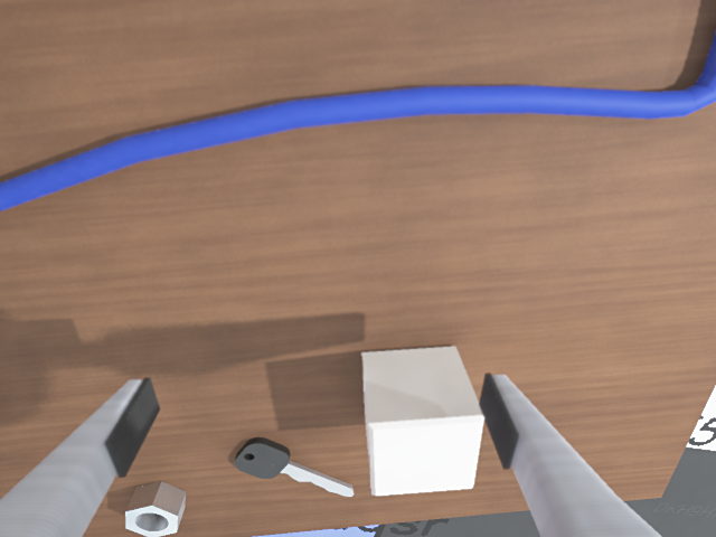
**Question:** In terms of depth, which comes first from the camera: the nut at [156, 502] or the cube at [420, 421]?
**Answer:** The cube.

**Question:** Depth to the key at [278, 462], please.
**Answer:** 0.156 metres.

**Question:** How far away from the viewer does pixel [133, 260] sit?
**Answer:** 0.115 metres.

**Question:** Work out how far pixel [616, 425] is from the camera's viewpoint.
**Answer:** 0.161 metres.

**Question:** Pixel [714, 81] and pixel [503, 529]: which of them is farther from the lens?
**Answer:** Pixel [503, 529].

